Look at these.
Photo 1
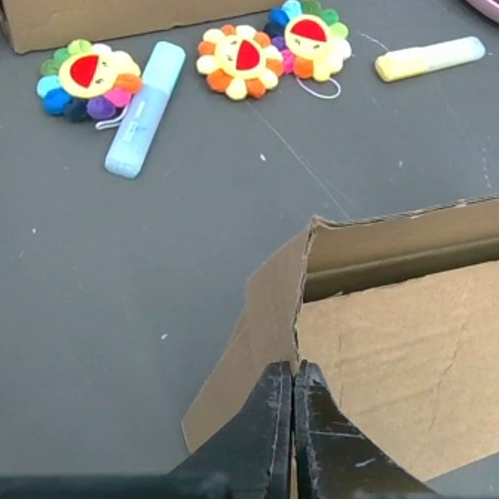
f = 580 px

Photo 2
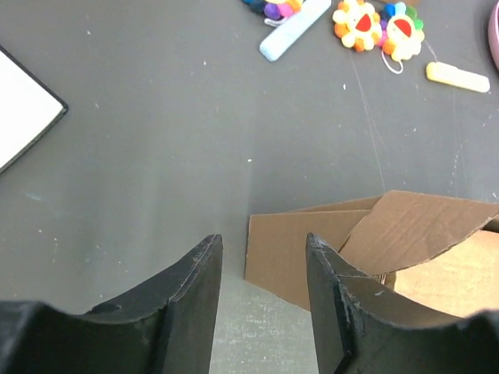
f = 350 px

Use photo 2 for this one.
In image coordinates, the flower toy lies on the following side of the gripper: right.
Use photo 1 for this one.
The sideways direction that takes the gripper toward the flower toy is left.
